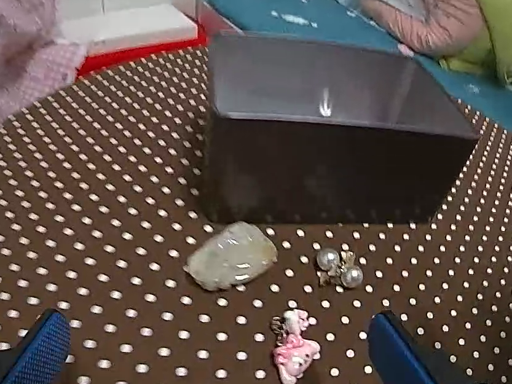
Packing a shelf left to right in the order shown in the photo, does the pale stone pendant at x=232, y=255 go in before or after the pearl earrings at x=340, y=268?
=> Before.
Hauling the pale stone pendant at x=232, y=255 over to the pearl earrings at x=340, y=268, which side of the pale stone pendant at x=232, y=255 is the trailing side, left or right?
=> Left.
